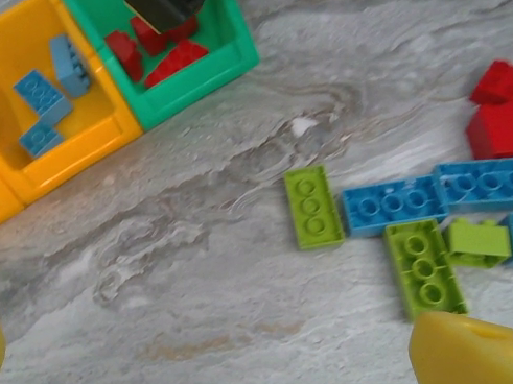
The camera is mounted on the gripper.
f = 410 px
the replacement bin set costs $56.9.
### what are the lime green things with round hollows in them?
toy building bricks

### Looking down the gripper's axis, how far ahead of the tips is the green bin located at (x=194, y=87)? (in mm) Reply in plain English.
Still 286mm.

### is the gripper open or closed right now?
it looks open, with its yellow fingers spread wide apart.

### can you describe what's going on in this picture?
toy building bricks in blue, lime green and red are scattered on a grey marbled surface. at the top left there are orange and green bins with some bricks already sorted into them, blue in the orange one and red in the green one. parts of a yellow gripper show along the bottom edge.

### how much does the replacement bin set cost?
it costs $56.9.

